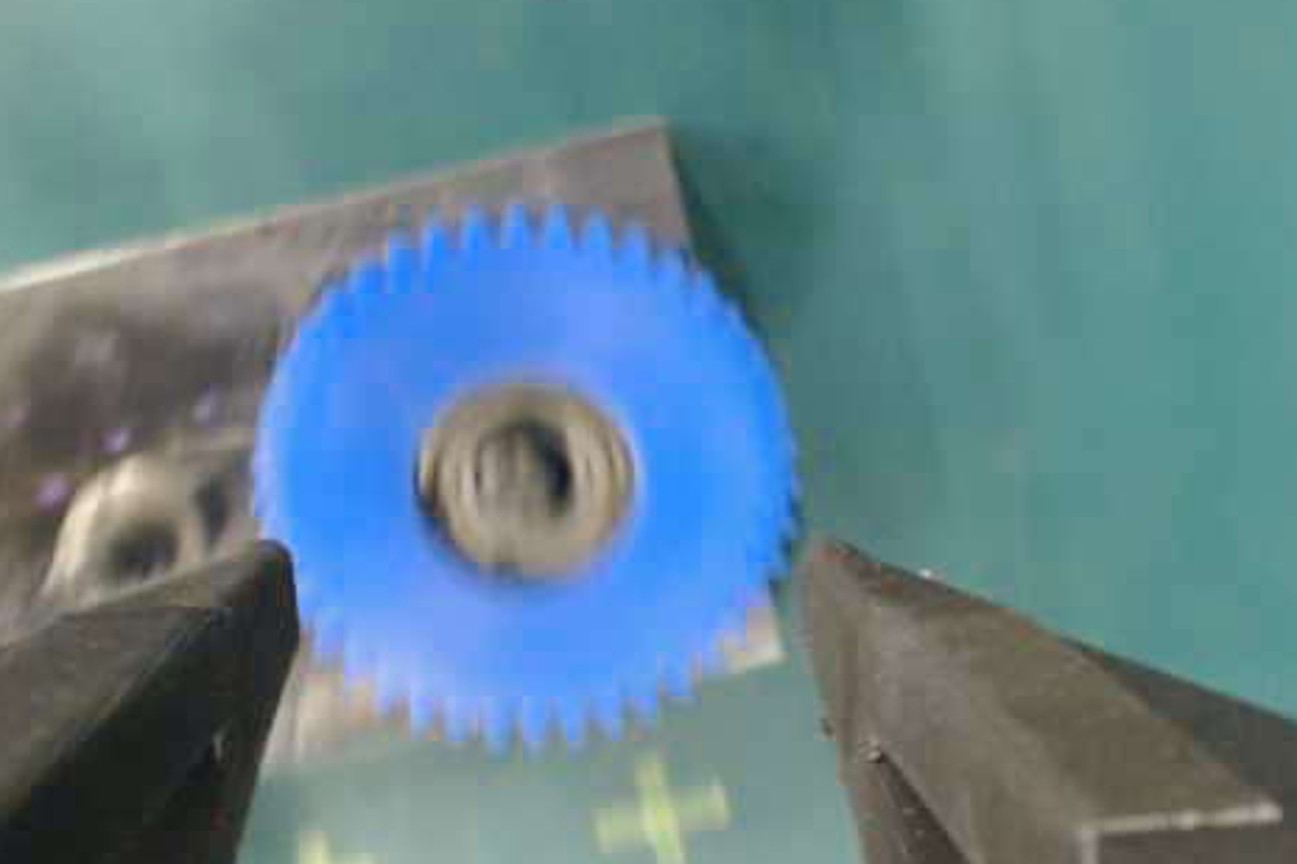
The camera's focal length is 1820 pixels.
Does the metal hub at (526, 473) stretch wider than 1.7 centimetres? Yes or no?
yes
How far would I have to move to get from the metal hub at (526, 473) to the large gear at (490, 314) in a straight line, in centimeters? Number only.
2.6
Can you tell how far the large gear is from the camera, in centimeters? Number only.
28.6
